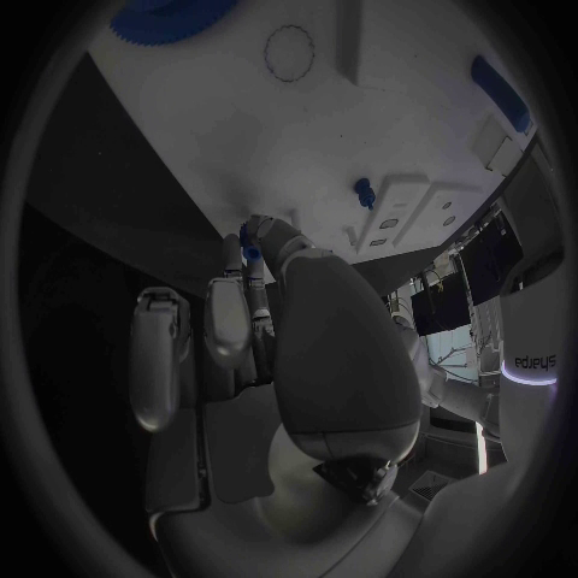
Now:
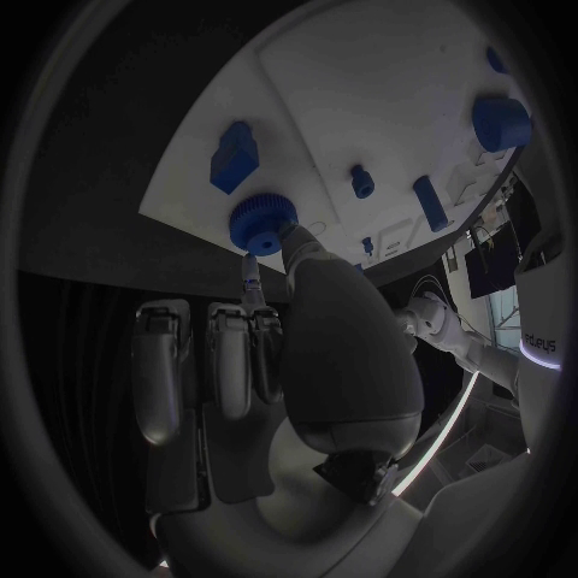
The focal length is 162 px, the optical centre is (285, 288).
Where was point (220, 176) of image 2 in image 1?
moved
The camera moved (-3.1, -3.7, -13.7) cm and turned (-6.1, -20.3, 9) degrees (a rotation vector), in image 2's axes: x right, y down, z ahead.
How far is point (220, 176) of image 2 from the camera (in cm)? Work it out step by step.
Match in image 1: it moved, so can't triangulate
Depth ≈ 6.3 cm
